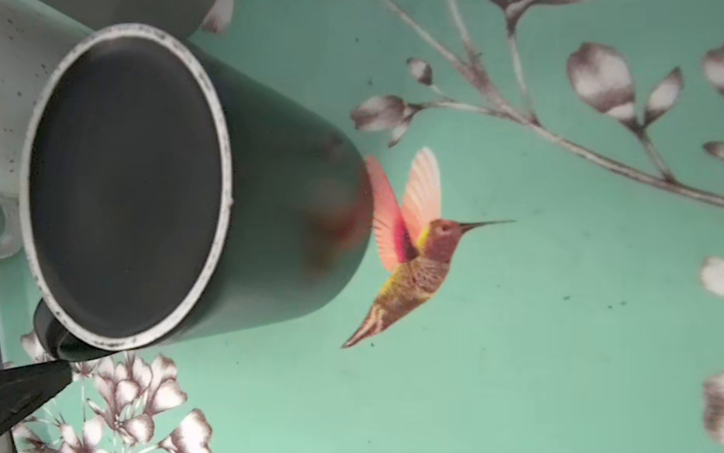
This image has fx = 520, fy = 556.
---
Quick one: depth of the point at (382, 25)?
8.3 in.
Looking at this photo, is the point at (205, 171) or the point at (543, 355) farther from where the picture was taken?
The point at (543, 355).
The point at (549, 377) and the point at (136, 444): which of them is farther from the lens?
The point at (136, 444).
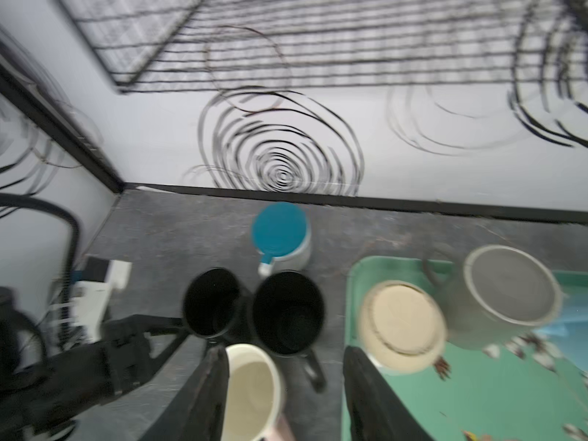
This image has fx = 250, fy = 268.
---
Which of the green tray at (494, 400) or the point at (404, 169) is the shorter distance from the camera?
The green tray at (494, 400).
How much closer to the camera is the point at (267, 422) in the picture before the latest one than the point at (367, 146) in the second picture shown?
7.5 in.
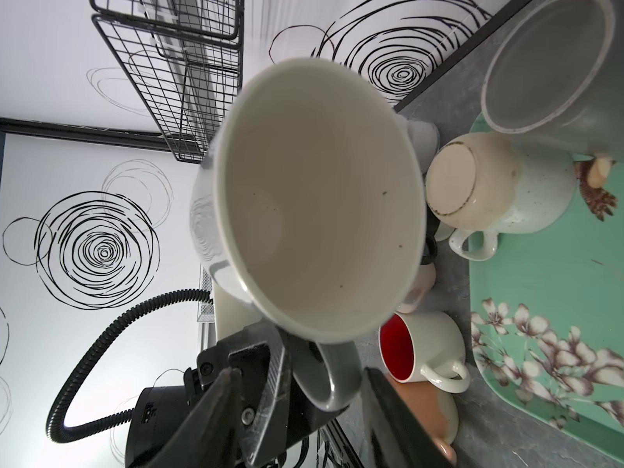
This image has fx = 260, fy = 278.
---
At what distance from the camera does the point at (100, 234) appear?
28.8 in.
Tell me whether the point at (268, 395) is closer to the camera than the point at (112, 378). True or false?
True.
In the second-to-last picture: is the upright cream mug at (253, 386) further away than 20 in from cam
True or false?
False.
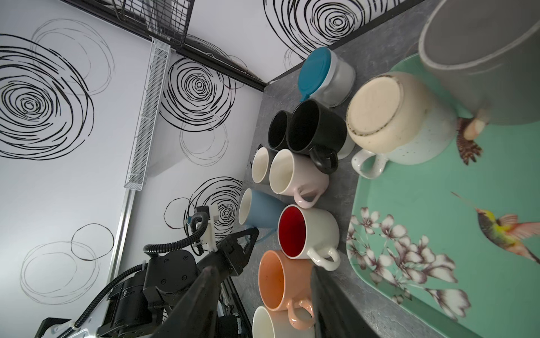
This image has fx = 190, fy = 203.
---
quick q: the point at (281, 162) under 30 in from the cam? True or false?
True.
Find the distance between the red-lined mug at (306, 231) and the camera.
11.6 in.
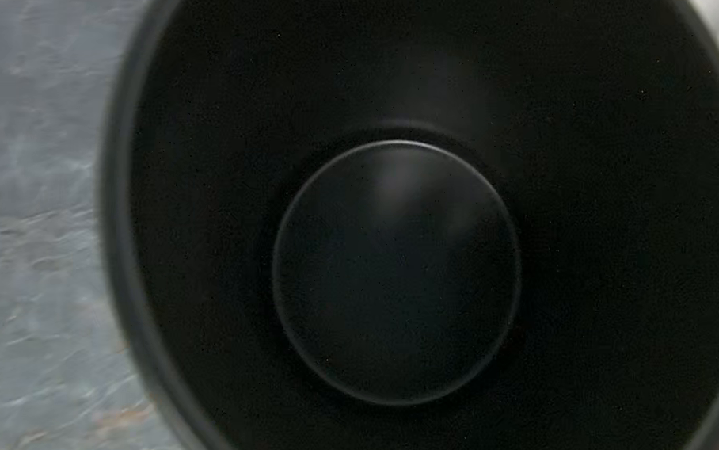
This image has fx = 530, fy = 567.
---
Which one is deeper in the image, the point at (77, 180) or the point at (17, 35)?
The point at (17, 35).
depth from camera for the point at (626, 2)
2.8 in.
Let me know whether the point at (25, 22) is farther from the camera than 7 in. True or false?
True.
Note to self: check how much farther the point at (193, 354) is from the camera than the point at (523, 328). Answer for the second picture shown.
5.4 in.
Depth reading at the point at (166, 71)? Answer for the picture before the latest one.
24.4 in.
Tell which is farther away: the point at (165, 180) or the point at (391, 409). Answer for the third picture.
The point at (165, 180).
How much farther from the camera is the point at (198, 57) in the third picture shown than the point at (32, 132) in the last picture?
6.9 in.
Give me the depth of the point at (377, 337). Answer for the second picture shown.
10.0 in.
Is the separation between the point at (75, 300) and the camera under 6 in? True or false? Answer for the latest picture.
False.
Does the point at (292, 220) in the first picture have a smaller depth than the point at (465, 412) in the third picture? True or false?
True.
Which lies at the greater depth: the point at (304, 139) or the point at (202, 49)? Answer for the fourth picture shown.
The point at (202, 49).
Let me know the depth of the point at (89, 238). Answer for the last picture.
7.7 in.
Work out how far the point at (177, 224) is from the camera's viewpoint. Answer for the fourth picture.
30.1 in.
